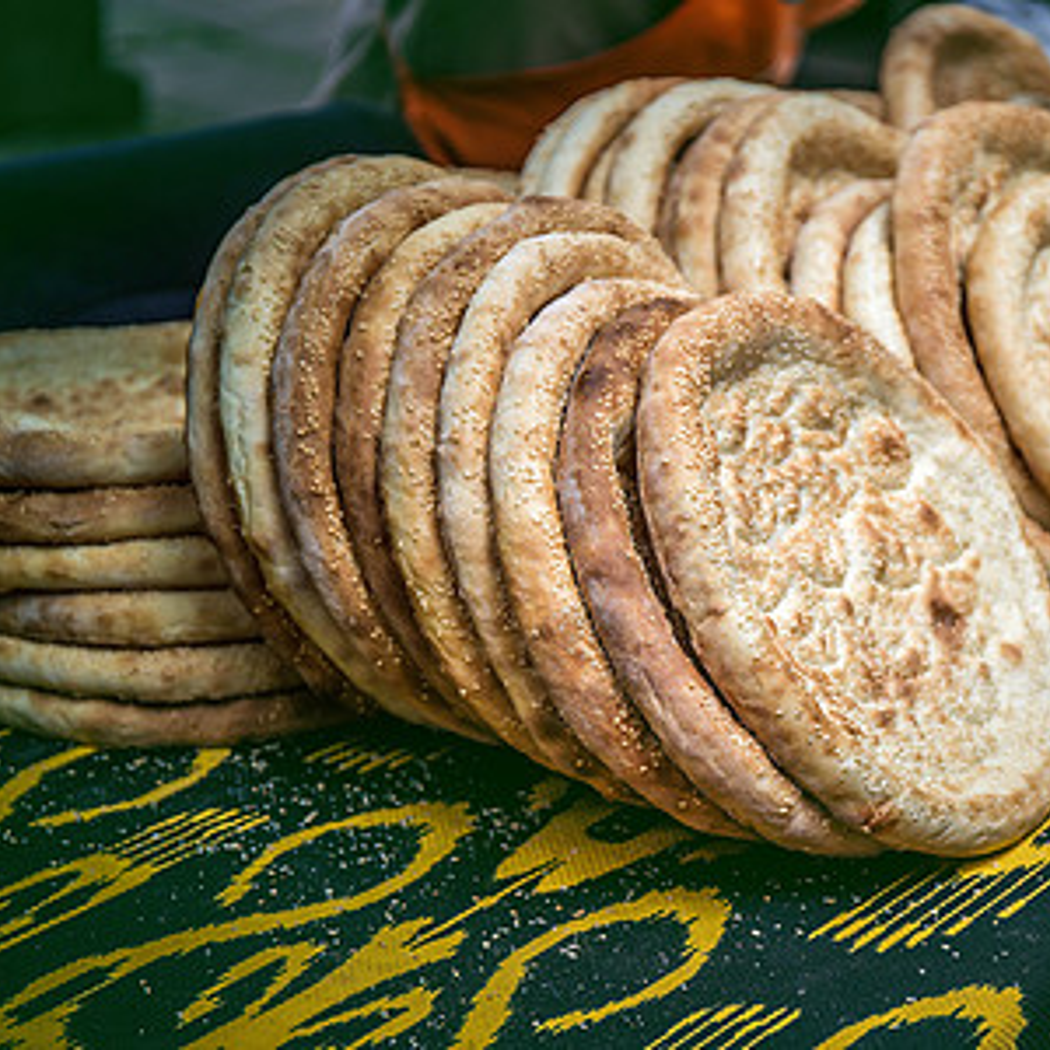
Q: Work out how far the bread crust located at (855, 575) is from the golden brown flatbread located at (649, 614). Answer in cm.
A: 11.6
Q: Sanity check: how long is the bread crust located at (855, 575) really? Answer in cm.
A: 26.0
Q: In this picture, how far from the camera is the golden brown flatbread located at (649, 614)? Answer in cm.
A: 84.6
Q: How far from the camera would you say the bread crust located at (855, 575) is? Answer in cm.
A: 92.4
